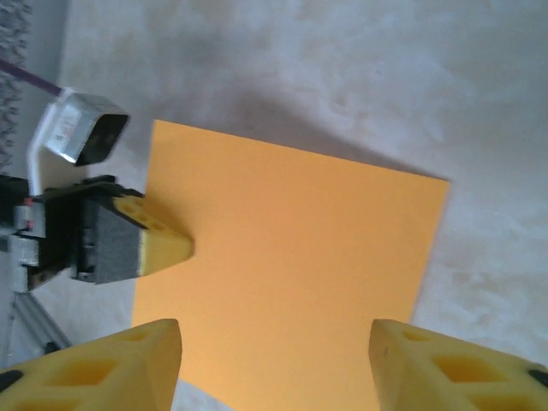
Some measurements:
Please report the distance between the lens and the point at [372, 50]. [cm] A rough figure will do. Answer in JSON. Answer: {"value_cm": 22}
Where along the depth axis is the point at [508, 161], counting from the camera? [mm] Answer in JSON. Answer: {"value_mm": 173}
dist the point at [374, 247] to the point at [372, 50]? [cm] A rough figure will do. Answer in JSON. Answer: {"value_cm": 13}
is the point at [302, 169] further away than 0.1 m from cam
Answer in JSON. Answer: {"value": true}
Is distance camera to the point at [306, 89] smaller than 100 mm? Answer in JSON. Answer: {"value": false}
